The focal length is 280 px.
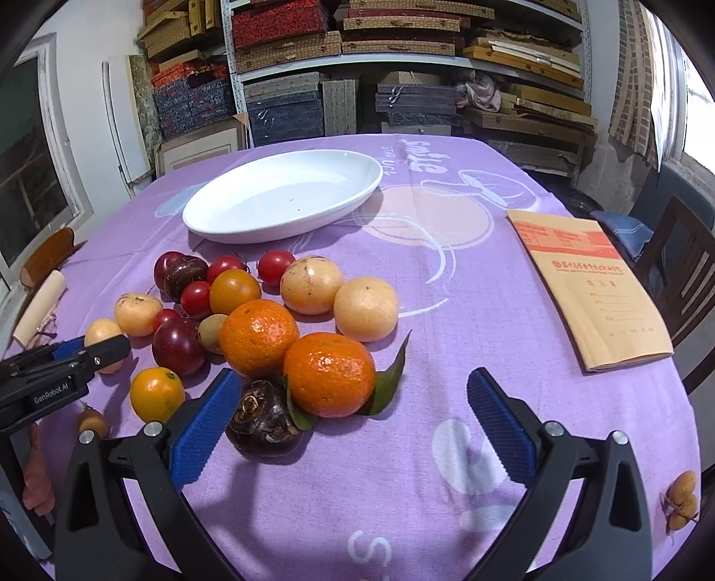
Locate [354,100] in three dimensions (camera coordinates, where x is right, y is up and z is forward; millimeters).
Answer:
(9, 972, 1121)

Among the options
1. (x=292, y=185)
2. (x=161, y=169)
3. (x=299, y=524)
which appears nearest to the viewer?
(x=299, y=524)

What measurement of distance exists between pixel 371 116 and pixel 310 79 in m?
0.399

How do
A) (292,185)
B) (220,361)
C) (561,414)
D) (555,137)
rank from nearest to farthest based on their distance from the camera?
(561,414)
(220,361)
(292,185)
(555,137)

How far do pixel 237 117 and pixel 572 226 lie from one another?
145.9cm

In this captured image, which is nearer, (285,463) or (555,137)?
(285,463)

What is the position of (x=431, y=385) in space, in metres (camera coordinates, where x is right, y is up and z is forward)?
(0.047, -0.054, 0.151)

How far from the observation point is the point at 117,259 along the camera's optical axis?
0.994ft

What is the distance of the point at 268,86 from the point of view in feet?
3.465

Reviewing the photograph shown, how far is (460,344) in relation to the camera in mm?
170

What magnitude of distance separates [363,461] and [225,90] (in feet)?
5.545

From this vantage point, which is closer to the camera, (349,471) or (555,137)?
(349,471)

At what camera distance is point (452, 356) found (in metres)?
0.164

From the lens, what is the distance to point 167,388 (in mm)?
126

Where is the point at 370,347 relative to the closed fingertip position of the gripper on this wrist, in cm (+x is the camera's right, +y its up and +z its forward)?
(1.1, 0.3, 4.6)

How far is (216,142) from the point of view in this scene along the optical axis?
1.159m

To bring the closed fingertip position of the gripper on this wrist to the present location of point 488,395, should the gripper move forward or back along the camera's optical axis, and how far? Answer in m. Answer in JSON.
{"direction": "back", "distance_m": 0.041}

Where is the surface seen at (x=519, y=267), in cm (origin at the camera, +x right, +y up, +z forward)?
(15.5, 2.6, 22.1)

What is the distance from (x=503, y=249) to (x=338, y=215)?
0.551 ft

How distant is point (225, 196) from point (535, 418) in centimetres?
42.5

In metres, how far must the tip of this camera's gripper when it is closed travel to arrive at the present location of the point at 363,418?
0.035

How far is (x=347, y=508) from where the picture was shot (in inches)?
4.12

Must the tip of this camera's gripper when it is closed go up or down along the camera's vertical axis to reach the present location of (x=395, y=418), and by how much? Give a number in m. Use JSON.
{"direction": "down", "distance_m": 0.031}

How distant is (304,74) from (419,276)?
1379mm

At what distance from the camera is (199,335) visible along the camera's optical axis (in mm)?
161

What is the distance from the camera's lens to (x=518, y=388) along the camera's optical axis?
0.142m

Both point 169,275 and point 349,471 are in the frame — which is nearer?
point 349,471
